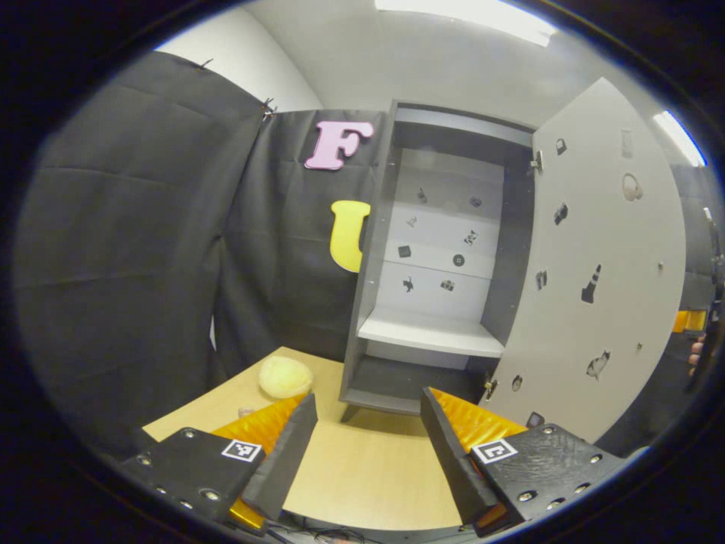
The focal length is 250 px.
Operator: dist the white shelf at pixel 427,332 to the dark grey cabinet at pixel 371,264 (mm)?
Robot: 249mm.
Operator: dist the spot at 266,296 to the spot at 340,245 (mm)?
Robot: 424mm.
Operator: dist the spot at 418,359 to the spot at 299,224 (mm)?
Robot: 774mm.
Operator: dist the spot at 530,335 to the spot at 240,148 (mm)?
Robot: 1392mm.
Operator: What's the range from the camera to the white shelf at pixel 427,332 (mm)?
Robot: 583mm.
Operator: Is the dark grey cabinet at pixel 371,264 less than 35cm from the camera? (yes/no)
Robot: No.
